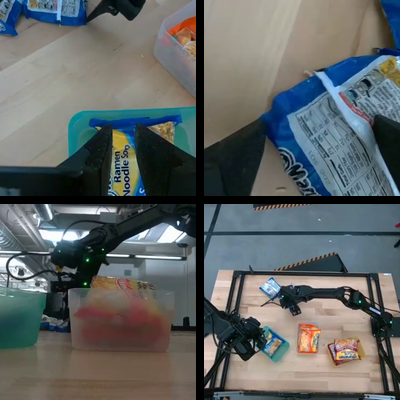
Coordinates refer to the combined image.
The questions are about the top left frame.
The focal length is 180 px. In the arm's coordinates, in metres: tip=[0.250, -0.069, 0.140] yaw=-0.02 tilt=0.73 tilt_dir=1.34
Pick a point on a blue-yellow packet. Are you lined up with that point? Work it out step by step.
Blue-yellow packet: pixel (120, 163)
Spot straight below the gripper: (94, 150)
Offset right in the picture ≈ 0.026 m
Offset up in the picture ≈ -0.016 m
Picture right, in the arm's axes = (cos(yaw), sin(yaw)) = (cos(-0.02), sin(-0.02)) = (1.000, -0.020)
Picture up, in the arm's axes = (-sin(yaw), cos(yaw)) = (0.020, 1.000)
Move = offset right * picture right + offset up * picture up = 0.026 * (1.000, -0.020) + (-0.016) * (0.020, 1.000) = (0.026, -0.017) m
Goal = tip + move = (0.250, -0.069) + (0.026, -0.017) = (0.276, -0.086) m
Length of the move = sqrt(0.026^2 + (-0.017)^2) = 0.031 m
Lined up (within 0.02 m)? 0.031 >= 0.02, so no
